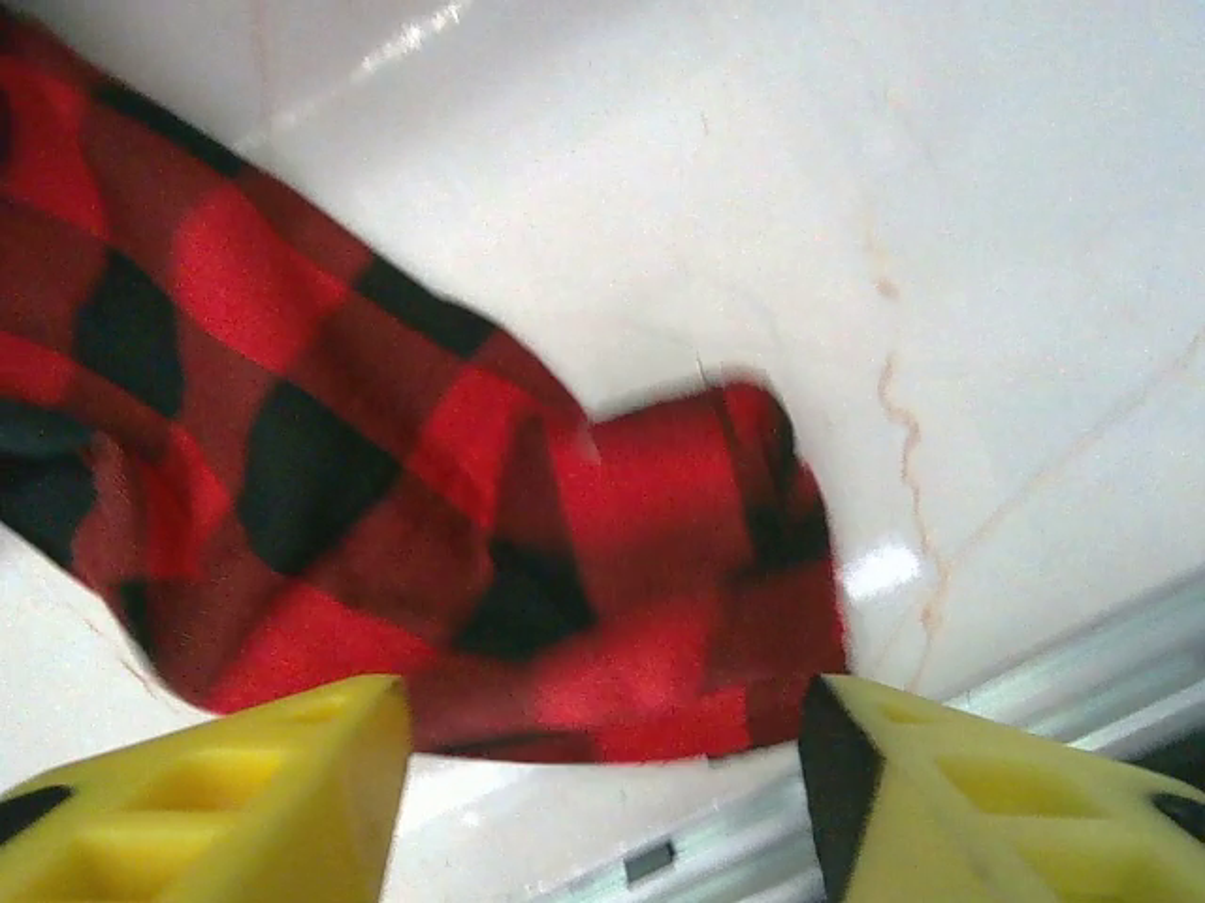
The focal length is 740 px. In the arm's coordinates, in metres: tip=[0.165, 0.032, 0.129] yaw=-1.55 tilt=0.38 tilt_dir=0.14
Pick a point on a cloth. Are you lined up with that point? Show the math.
Cloth: at (307, 471)
Going straight down, the gripper lands at: (625, 546)
Gap right in the picture: about -0.083 m
Gap up in the picture: about 0.019 m
Picture right, in the arm's axes = (cos(yaw), sin(yaw)) = (cos(-1.55), sin(-1.55)) = (0.021, -1.000)
Picture up, in the arm's axes = (-sin(yaw), cos(yaw)) = (1.000, 0.021)
Move = gap right * picture right + gap up * picture up = -0.083 * (0.021, -1.000) + 0.019 * (1.000, 0.021) = (0.017, 0.083) m
Target = tip + move = (0.165, 0.032) + (0.017, 0.083) = (0.182, 0.115) m
Length of the move = sqrt(0.017^2 + 0.083^2) = 0.085 m
Lined up (within 0.02 m)? 0.085 >= 0.02, so no
